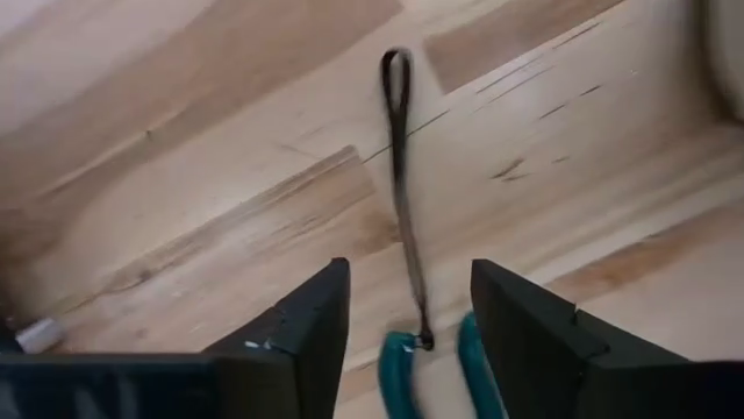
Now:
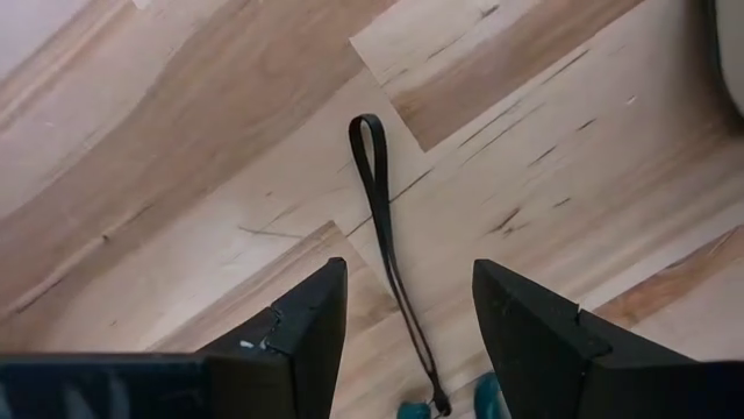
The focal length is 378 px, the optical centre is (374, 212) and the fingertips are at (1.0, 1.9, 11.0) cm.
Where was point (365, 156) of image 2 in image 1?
[390, 91]
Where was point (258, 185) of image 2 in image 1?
[292, 104]
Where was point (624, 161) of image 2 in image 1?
[622, 129]
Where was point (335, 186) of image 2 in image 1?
[360, 114]
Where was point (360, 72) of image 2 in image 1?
[398, 14]
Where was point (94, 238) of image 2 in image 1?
[139, 131]
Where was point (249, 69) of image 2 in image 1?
out of view
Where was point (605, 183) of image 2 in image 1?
[601, 147]
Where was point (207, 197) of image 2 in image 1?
[244, 109]
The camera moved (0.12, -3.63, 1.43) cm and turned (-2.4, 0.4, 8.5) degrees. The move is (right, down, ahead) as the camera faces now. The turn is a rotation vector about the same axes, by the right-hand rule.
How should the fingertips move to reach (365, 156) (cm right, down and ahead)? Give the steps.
In image 1: (390, 91)
Lens distortion: small
Corrected for the turn = (390, 91) rotated by (2.4, -0.4, -8.5) degrees = (368, 73)
Disparity in y = 73 − 156 = -83 px
Pixels from centre = 73 − 212 = -139 px
Depth = (focal length × move down − pixels from centre × move ahead) / disparity = (378 × (-3.63) − (-139) × 1.43) / (-83) = (-1372.14 − (-198.77)) / (-83) = -1173.37 / (-83) = 14.1 cm
Right of the camera = (x − centre x) × depth / focal length = (365 − 374) × 14.1 / 378 = -0.3 cm
Down from the camera = (y − centre y) × depth / focal length = (156 − 212) × 14.1 / 378 = -2.1 cm
From the fingertips = (right, down, depth) − fingertips = (-0.3, -2.1, 14.1) − (1.0, 1.9, 11.0) = (-1.3, -4.0, 3.1) cm
Between the fingers? no
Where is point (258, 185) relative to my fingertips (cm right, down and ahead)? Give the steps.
In image 1: (292, 104)
Lens distortion: small
Corrected for the turn = (292, 104) rotated by (2.4, -0.4, -8.5) degrees = (272, 100)
Disparity in y = 100 − 185 = -85 px
Pixels from centre = 100 − 212 = -112 px
Depth = (focal length × move down − pixels from centre × move ahead) / disparity = (378 × (-3.63) − (-112) × 1.43) / (-85) = (-1372.14 − (-160.16)) / (-85) = -1211.98 / (-85) = 14.3 cm
Right of the camera = (x − centre x) × depth / focal length = (258 − 374) × 14.3 / 378 = -4.4 cm
Down from the camera = (y − centre y) × depth / focal length = (185 − 212) × 14.3 / 378 = -1.0 cm
From the fingertips = (right, down, depth) − fingertips = (-4.4, -1.0, 14.3) − (1.0, 1.9, 11.0) = (-5.4, -2.9, 3.3) cm
Between the fingers? no
